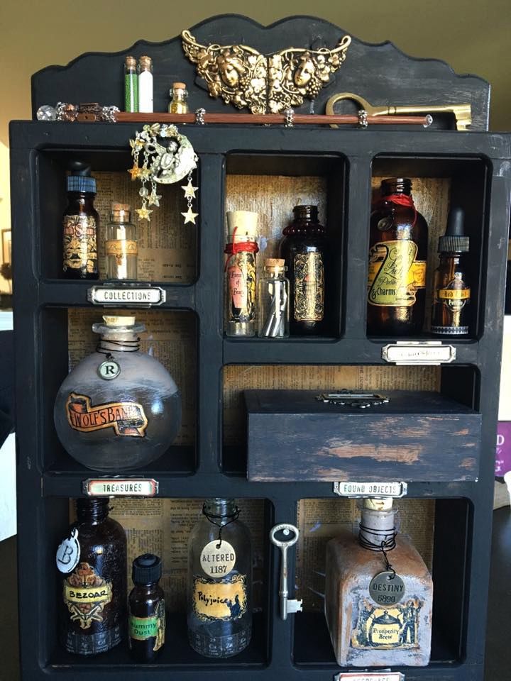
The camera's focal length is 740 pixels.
will need to grip the bottle with black screw cap near (452,281), how wide is it
Report lengths in inches. No need to be exact.
Answer:
1
Before I pick it up, is the glass bottle with wire bail closure near (220,581) wider than 4 inches?
Answer:
No
How long is the gold key near (390,111) physically (inches)? No need to be exact.
Answer:
4
what is distance of the bottle with black screw cap near (452,281) to the camera
Report lengths in inches. No need to be exact.
Answer:
20
Counting whichever dimension is longest, which is bigger, the wooden drawer box near (361,439) or the bottle with black screw cap near (452,281)?
Answer:
wooden drawer box
How long is the glass bottle with wire bail closure near (220,581), measured along its longest visible side (inches)? No need to be exact.
Answer:
4
